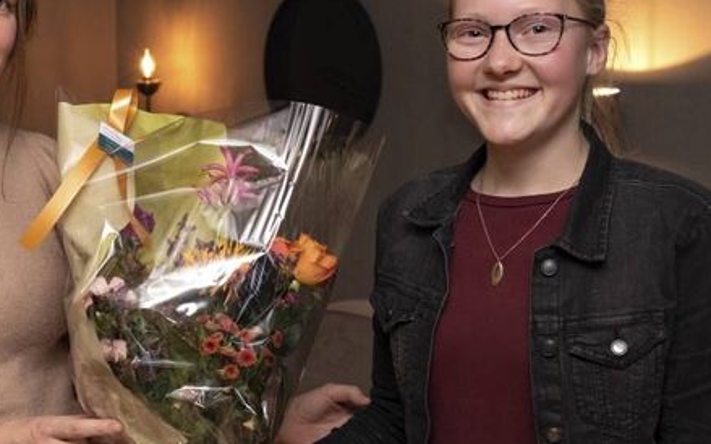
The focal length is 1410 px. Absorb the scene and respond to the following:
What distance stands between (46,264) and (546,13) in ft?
2.30

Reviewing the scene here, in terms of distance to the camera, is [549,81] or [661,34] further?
[661,34]

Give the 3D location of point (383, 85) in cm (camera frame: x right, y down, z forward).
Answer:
(7, -38, 390)

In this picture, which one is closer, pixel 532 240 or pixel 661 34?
pixel 532 240

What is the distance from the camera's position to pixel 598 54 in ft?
5.18

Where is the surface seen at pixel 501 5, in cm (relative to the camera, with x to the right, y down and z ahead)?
(15, -23, 151)

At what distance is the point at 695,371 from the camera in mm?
1487

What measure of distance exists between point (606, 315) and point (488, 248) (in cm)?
16

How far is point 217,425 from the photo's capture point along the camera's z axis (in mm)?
1555

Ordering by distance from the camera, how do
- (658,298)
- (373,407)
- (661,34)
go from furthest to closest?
(661,34), (373,407), (658,298)

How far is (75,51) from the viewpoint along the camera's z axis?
198 inches

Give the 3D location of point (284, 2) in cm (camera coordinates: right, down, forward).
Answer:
(-21, -65, 420)

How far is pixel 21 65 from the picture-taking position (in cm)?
182

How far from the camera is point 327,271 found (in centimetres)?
161

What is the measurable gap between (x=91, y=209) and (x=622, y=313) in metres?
0.59

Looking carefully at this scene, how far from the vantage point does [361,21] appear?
3931 mm

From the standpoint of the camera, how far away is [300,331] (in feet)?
5.24

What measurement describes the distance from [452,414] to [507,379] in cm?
8

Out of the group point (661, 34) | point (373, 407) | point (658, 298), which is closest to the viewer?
point (658, 298)

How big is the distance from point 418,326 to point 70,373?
505mm

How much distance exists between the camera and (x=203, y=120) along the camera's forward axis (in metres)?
1.62

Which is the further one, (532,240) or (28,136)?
(28,136)

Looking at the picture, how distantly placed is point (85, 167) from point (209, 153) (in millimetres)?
144
